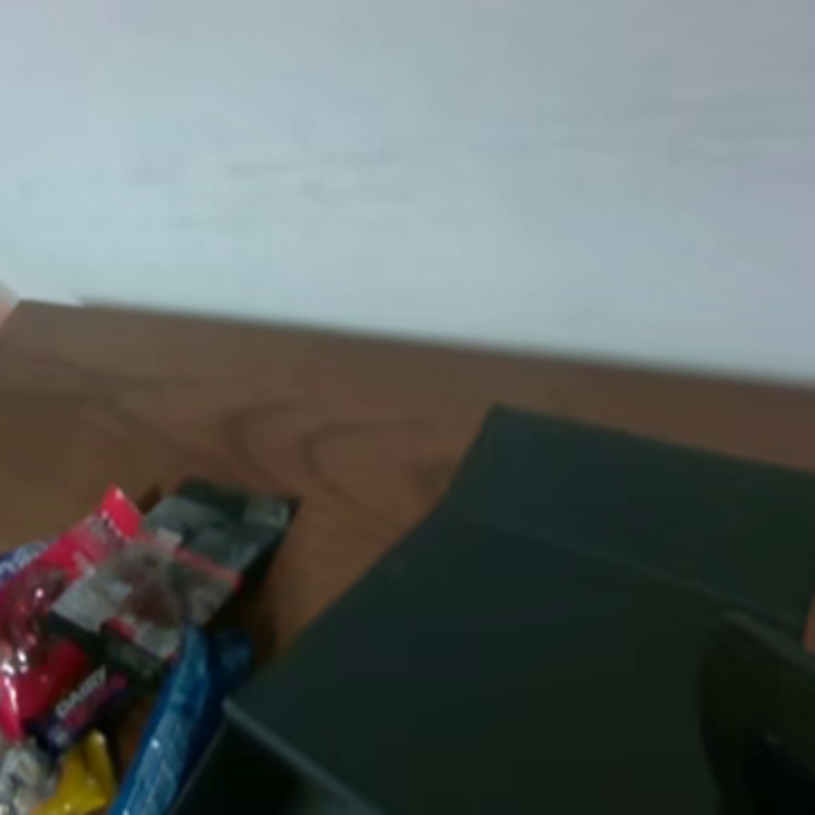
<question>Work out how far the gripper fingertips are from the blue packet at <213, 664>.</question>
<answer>Around 36.6 cm</answer>
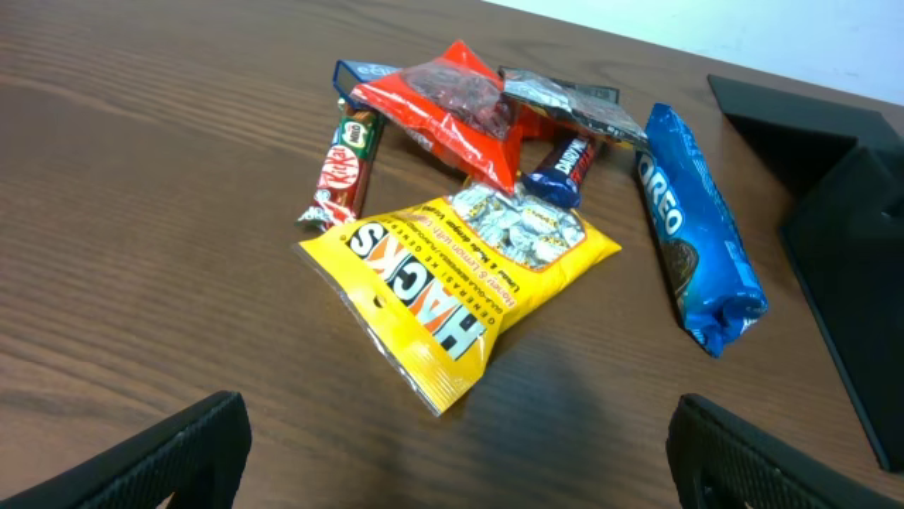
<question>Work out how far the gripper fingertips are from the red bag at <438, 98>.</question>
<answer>Around 23.4 cm</answer>
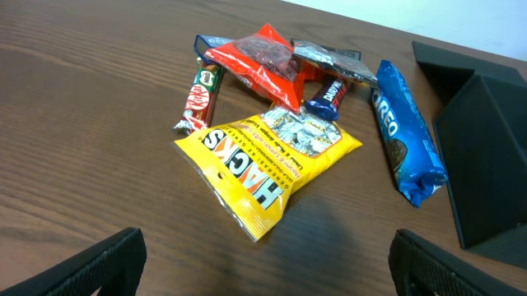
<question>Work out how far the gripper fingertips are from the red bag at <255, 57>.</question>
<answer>Around 23.3 cm</answer>
